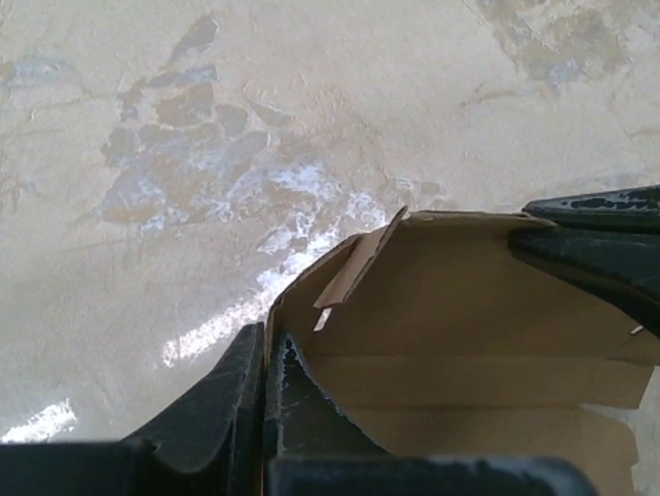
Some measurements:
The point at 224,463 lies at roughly 0.064 metres from the camera.
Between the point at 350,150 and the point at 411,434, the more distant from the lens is the point at 350,150.
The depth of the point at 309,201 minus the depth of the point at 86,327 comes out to 0.037 metres.
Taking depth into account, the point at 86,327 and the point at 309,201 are 0.109 metres apart.
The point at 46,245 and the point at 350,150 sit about 0.141 metres from each other.
